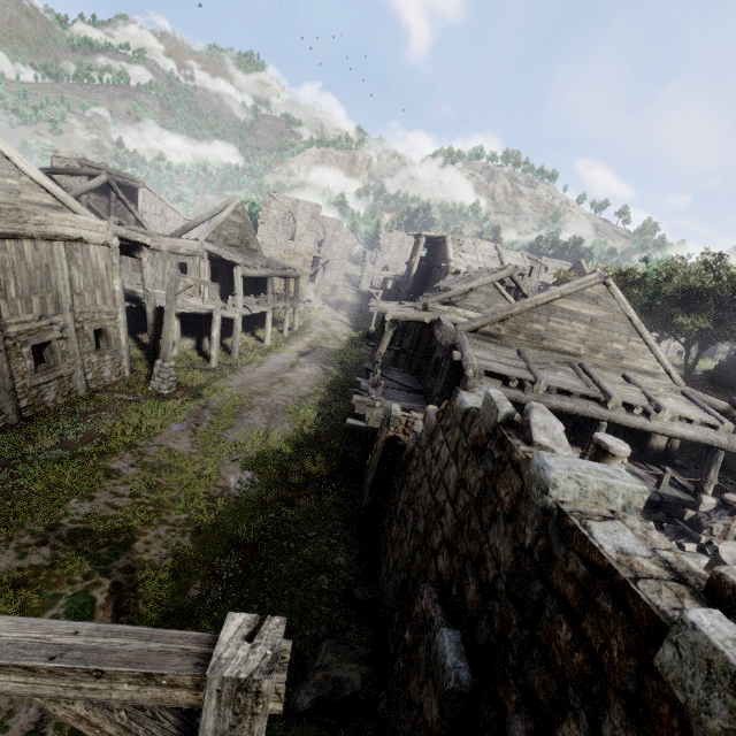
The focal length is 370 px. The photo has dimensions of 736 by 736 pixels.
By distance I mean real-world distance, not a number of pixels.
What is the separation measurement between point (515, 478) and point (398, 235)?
63908 millimetres

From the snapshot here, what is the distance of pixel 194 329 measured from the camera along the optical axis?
69.2ft

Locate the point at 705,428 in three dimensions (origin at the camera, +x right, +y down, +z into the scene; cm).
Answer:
(1079, 193, 1177)

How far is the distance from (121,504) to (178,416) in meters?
4.13

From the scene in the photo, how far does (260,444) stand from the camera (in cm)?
1212

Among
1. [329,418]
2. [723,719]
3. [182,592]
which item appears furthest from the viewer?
[329,418]

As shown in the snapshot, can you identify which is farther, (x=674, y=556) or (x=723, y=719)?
(x=674, y=556)

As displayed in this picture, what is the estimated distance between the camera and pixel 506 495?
137 inches

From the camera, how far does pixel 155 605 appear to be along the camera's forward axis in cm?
641

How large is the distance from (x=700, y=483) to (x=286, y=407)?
14971 mm

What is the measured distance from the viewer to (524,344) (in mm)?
13461

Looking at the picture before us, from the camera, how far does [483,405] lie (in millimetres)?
4477

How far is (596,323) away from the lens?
13109mm

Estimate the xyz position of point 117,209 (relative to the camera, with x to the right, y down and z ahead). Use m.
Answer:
(-26.02, -16.45, 38.28)

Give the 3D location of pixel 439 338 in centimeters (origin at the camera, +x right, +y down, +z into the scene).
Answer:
(294, -120, 1506)

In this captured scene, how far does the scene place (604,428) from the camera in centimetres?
1141

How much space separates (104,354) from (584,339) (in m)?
17.7

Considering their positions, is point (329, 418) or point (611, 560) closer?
point (611, 560)

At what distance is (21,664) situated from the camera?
148 centimetres

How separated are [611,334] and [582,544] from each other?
43.6 feet

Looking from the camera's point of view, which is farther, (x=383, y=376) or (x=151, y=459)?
(x=383, y=376)

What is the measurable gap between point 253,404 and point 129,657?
14170 mm

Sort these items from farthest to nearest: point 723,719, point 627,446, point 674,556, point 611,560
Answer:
point 627,446
point 674,556
point 611,560
point 723,719
